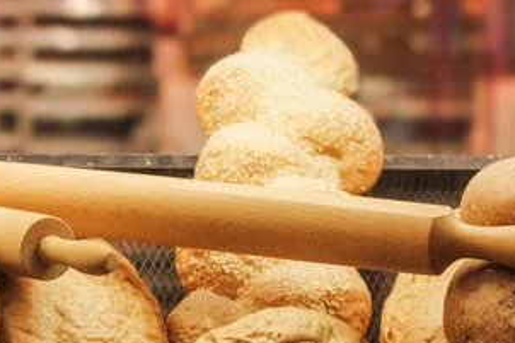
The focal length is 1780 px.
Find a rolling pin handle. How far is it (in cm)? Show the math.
Position in the image: (79, 255)
Edge pixels: (38, 246), (116, 261)
Size in the image = √((116 - 38)² + (261 - 246)²) = 79 px
Real size ≈ 5.5 cm
Depth = focal length × real size / size in the image = 1780 × 5.5 / 79 = 123.9 cm
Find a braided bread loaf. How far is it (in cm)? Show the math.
Position in the image: (289, 152)
Edge pixels: (282, 302), (289, 12)
Size in the image = √((289 - 282)² + (302 - 12)²) = 290 px
Real size ≈ 24.0 cm
Depth = focal length × real size / size in the image = 1780 × 24.0 / 290 = 147.3 cm
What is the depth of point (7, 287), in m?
1.317
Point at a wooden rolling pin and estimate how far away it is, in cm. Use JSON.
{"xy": [246, 215], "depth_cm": 127.7}
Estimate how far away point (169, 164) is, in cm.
153.5
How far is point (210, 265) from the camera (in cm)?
138.9
